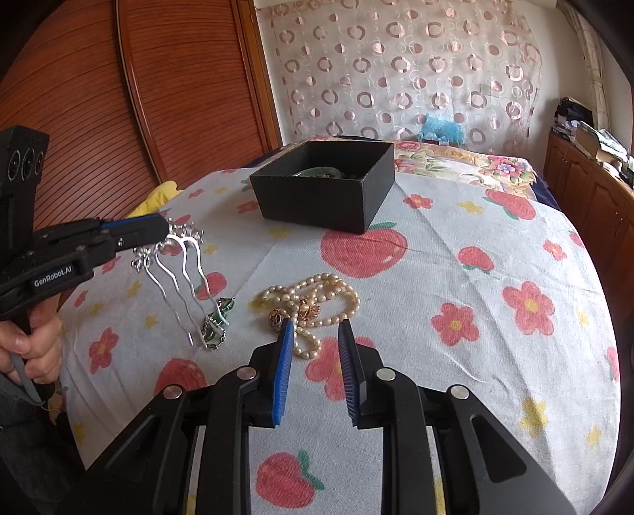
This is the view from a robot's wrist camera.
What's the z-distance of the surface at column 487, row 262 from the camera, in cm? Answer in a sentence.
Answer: Seen from the camera, the surface at column 487, row 262 lies at a depth of 17.7 cm.
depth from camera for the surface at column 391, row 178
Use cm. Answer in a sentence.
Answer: The z-distance from the camera to the surface at column 391, row 178 is 27.9 cm.
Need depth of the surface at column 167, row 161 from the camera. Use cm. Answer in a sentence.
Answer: The depth of the surface at column 167, row 161 is 79.6 cm.
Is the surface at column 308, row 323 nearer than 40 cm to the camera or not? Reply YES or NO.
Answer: YES.
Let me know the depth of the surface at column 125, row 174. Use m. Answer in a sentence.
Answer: From the lens, the surface at column 125, row 174 is about 0.667 m away.
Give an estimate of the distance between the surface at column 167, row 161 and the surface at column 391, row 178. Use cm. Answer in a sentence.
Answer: Measured point to point, the surface at column 167, row 161 and the surface at column 391, row 178 are 93.1 cm apart.
